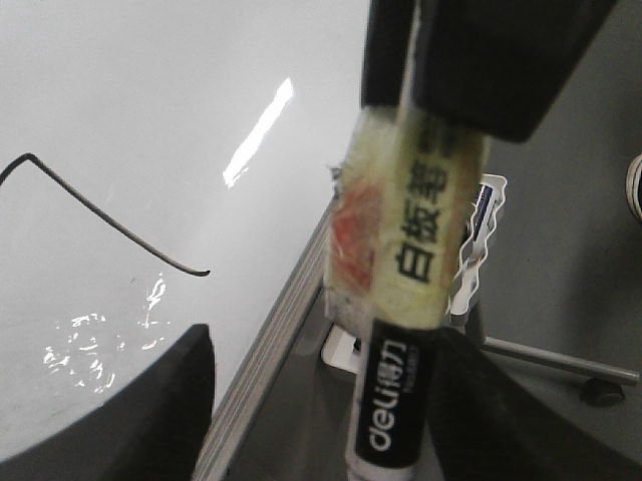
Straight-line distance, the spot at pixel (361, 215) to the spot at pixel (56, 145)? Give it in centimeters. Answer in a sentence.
Taking depth into account, the spot at pixel (361, 215) and the spot at pixel (56, 145) are 20.6 cm apart.
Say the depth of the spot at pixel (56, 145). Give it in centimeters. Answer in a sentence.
The spot at pixel (56, 145) has a depth from the camera of 24.3 cm.
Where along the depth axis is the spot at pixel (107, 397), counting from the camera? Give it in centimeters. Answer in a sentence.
The spot at pixel (107, 397) appears at a camera distance of 22.9 cm.
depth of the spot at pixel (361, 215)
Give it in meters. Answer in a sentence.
From the lens, the spot at pixel (361, 215) is about 0.094 m away.
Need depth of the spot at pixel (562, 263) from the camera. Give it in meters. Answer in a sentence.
The spot at pixel (562, 263) has a depth from the camera of 1.050 m.
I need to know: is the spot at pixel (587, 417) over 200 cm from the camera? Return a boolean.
False
